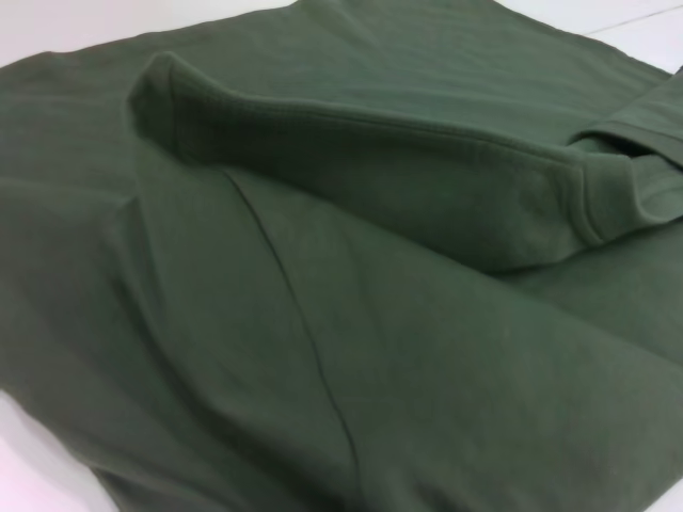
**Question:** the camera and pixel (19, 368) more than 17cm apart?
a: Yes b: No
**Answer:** a

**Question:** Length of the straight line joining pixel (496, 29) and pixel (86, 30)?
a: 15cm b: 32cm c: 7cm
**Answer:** b

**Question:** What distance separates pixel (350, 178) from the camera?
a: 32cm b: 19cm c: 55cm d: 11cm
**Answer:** a

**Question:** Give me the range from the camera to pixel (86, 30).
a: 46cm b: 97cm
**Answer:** a

